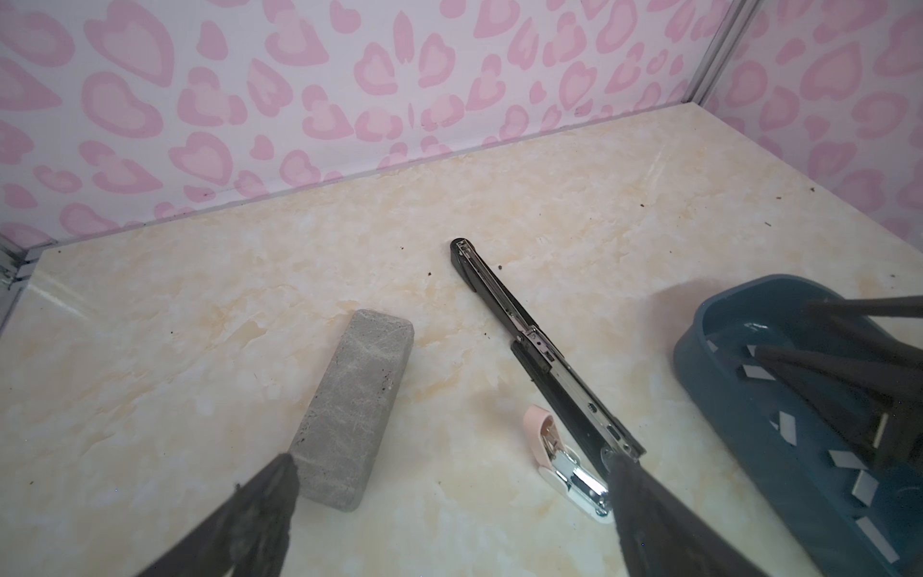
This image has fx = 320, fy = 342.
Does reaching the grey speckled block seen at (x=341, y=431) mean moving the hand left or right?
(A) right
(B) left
(B)
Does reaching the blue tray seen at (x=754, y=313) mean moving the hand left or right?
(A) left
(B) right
(B)
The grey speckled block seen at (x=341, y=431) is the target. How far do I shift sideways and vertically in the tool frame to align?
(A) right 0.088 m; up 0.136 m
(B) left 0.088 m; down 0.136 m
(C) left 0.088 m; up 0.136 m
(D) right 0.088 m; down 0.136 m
(B)
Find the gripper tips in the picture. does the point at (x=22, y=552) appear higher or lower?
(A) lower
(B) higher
(A)
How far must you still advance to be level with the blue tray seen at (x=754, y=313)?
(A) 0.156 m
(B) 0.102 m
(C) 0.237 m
(C)
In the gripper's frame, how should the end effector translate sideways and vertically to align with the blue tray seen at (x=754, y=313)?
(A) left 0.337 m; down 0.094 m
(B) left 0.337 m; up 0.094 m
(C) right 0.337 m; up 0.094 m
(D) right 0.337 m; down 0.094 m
(D)
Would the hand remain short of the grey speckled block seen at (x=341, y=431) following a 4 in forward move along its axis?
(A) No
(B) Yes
(B)
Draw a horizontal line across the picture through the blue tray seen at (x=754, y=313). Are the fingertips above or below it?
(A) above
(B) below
(B)
